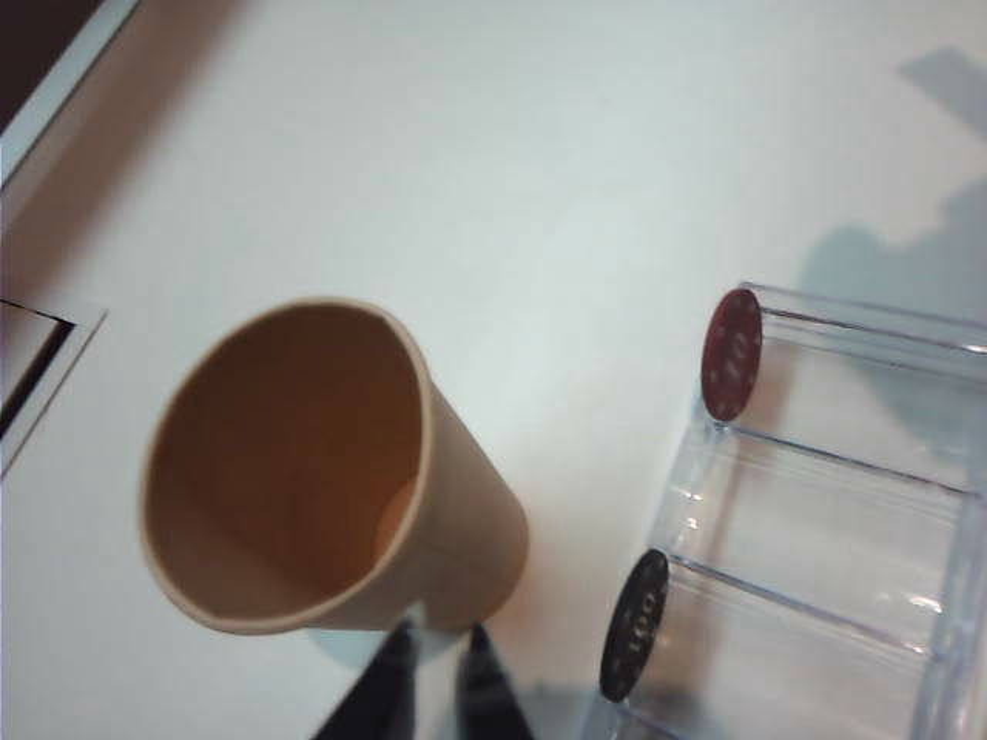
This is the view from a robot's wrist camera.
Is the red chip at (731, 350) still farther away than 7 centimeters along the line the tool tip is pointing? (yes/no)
yes
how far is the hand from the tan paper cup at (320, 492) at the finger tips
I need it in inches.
4.9 inches away.
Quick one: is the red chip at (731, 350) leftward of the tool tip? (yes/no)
no
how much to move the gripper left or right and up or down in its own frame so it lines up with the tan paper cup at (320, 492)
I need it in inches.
Move 1.9 inches left and 2.1 inches down.
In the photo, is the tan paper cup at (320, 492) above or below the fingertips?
In the photo, the tan paper cup at (320, 492) is above the fingertips.
